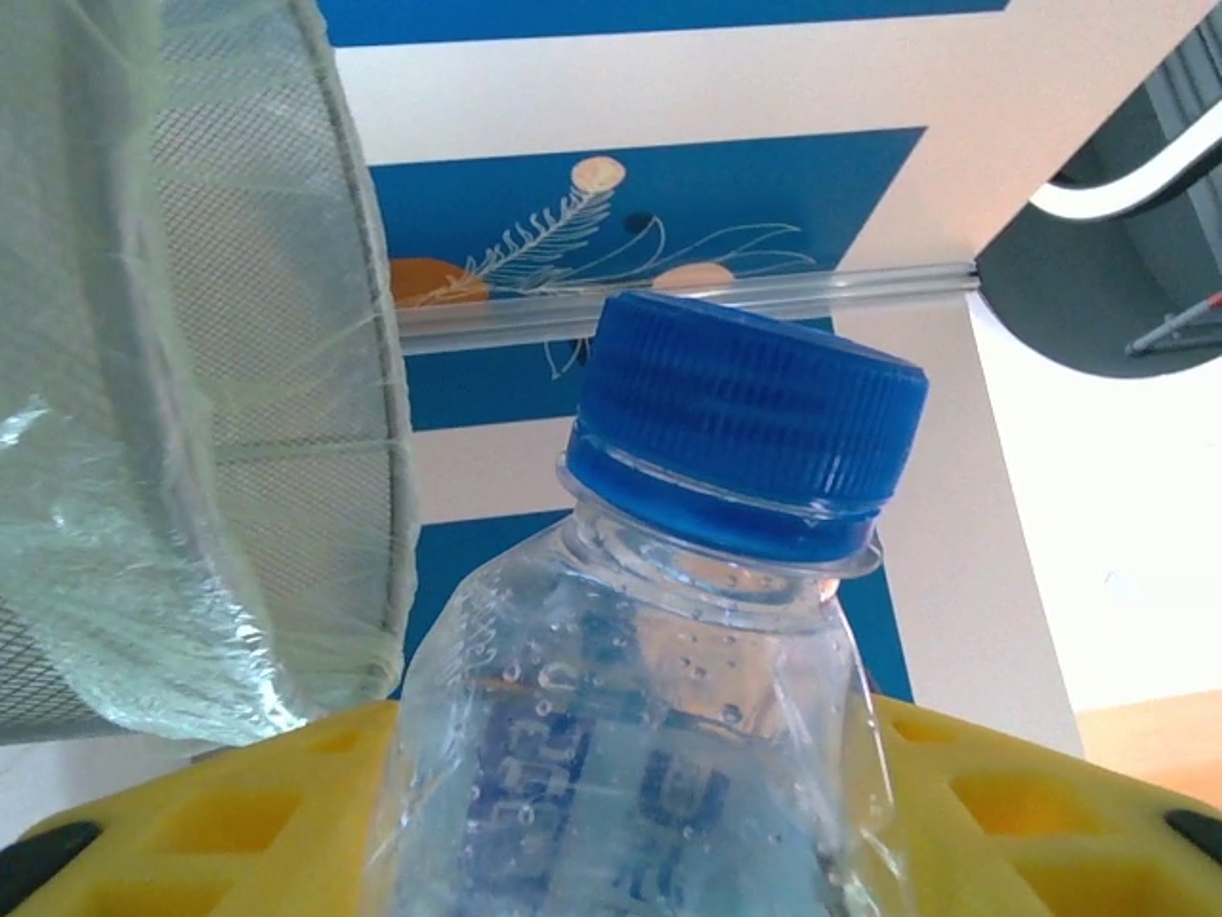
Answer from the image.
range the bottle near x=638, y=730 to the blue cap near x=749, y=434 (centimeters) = 3.3
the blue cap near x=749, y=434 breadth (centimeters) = 2.4
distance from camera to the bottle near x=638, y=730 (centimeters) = 7.8
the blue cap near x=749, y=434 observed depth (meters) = 0.071
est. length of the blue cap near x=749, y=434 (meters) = 0.033
